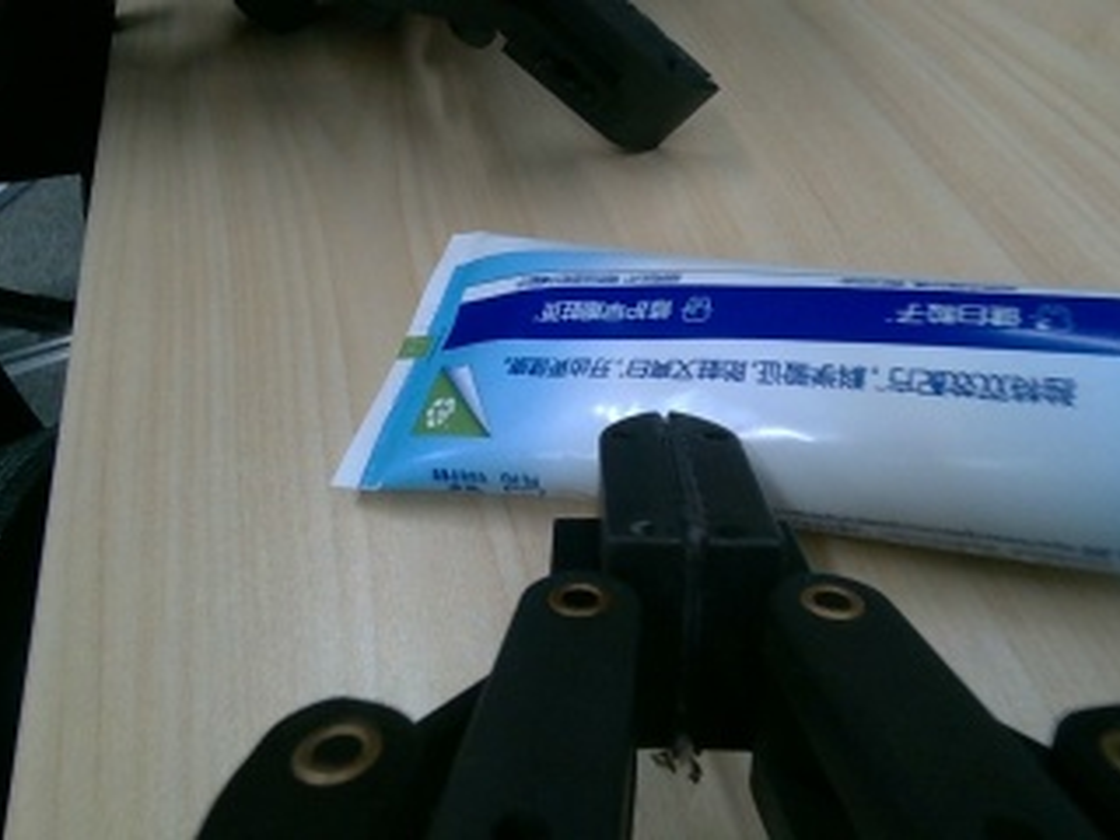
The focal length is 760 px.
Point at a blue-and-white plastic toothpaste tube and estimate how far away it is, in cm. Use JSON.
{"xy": [1069, 428], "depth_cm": 10.0}
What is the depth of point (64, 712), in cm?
12.4
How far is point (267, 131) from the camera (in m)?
0.205
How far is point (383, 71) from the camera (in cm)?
21.2
